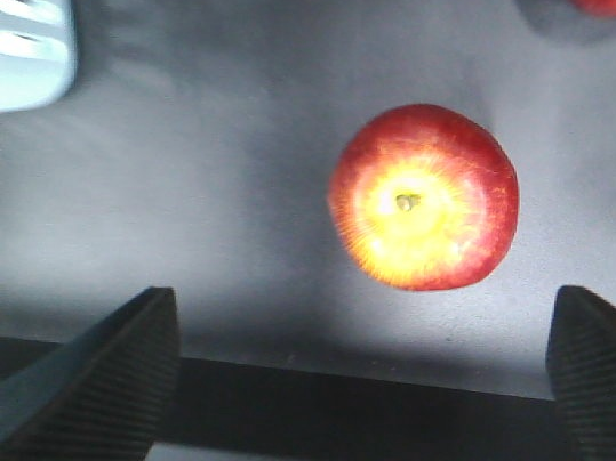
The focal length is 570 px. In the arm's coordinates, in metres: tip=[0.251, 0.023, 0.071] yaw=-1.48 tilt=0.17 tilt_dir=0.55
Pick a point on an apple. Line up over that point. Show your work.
Apple: at (423, 193)
Where the gripper would land: (380, 227)
Error right in the image: about 0.014 m
Error up in the image: about 0.013 m
Image right, in the arm's axes = (cos(yaw), sin(yaw)) = (cos(-1.48), sin(-1.48)) = (0.091, -0.996)
Image up, in the arm's axes = (-sin(yaw), cos(yaw)) = (0.996, 0.091)
Move = error right * image right + error up * image up = 0.014 * (0.091, -0.996) + 0.013 * (0.996, 0.091) = (0.014, -0.013) m
Goal = tip + move = (0.251, 0.023) + (0.014, -0.013) = (0.265, 0.010) m
Distance to move = sqrt(0.014^2 + (-0.013)^2) = 0.019 m
Lined up before moving (within 0.02 m)? 0.019 < 0.02, so yes
